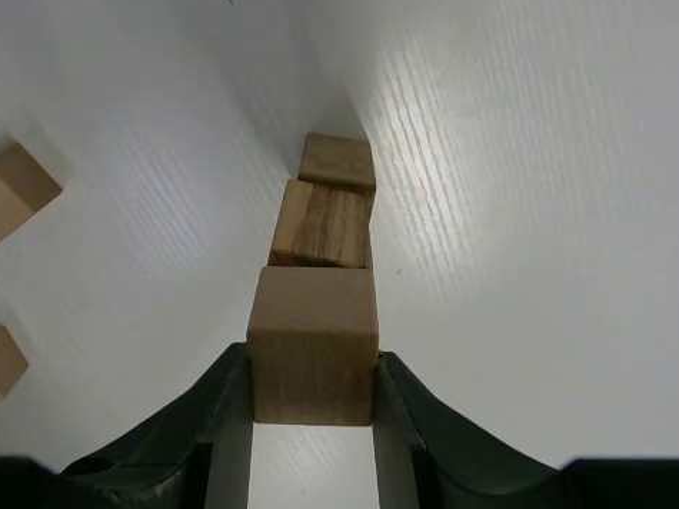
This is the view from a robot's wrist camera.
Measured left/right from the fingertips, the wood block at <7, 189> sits 5.2 inches left.
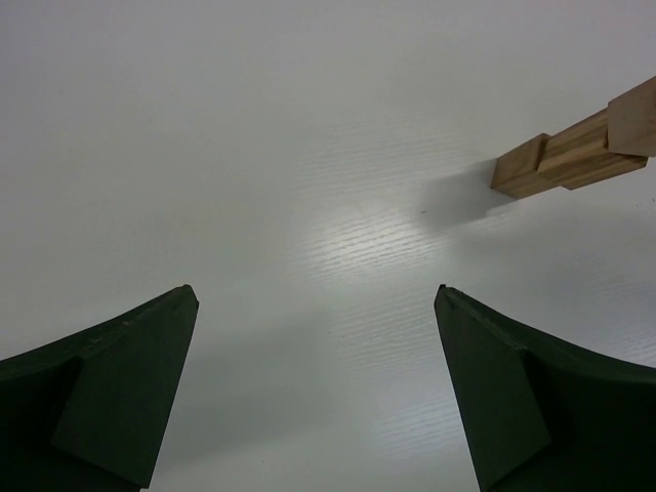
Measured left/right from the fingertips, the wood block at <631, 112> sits 6.5 inches right.
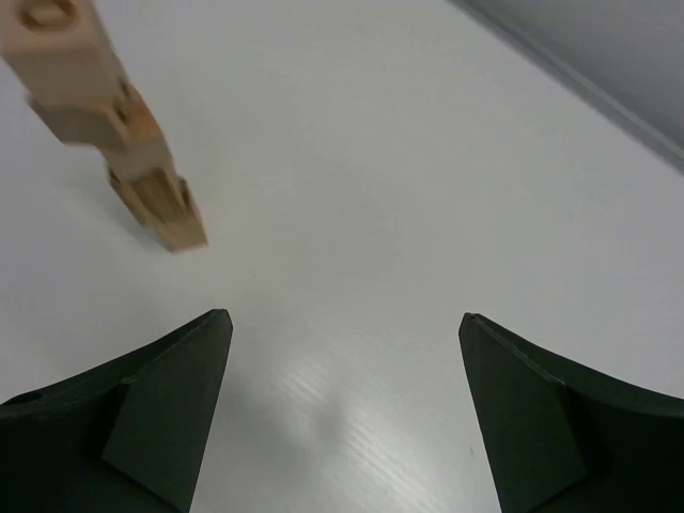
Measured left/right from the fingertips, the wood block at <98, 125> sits 3.9 inches left.
